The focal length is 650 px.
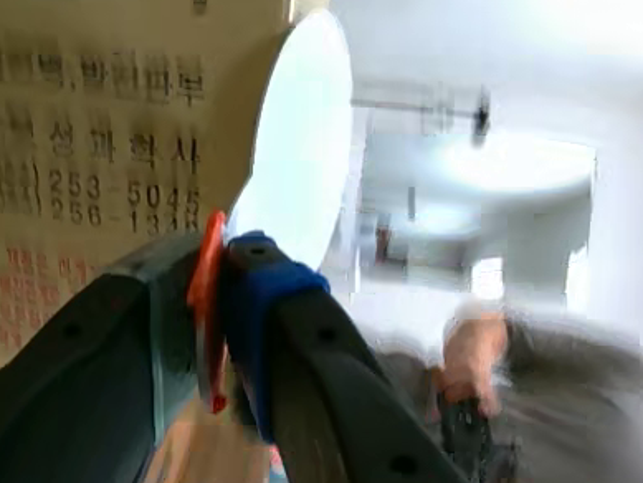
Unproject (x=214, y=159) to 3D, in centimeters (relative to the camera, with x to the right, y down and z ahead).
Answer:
(-2.5, -1.9, 14.9)

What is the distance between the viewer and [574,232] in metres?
2.577

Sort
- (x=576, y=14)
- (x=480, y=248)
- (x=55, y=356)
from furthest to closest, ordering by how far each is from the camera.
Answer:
(x=480, y=248)
(x=576, y=14)
(x=55, y=356)

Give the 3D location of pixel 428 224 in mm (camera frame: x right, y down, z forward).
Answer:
(443, -72, 2728)

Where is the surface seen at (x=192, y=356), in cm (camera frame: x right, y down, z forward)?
(-2.1, 1.9, 10.4)

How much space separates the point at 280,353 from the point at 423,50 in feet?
7.606

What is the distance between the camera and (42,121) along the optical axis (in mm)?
150

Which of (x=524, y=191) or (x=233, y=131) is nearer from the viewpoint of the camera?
(x=233, y=131)

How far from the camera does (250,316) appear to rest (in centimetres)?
8.9

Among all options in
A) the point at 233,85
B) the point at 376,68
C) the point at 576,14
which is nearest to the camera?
the point at 233,85

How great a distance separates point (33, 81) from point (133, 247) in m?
0.046

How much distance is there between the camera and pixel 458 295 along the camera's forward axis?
8.256 ft

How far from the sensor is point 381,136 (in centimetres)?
265.2

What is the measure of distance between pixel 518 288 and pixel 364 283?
63.1 cm

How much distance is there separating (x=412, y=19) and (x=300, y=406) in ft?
7.032

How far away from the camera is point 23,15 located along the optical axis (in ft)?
0.457

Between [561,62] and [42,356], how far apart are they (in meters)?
2.390

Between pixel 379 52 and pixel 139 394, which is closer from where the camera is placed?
pixel 139 394

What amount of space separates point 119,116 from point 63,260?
45 millimetres

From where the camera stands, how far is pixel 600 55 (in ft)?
7.006

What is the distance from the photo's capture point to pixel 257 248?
0.103 m

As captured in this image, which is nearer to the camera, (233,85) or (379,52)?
(233,85)

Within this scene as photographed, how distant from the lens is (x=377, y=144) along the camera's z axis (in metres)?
2.667
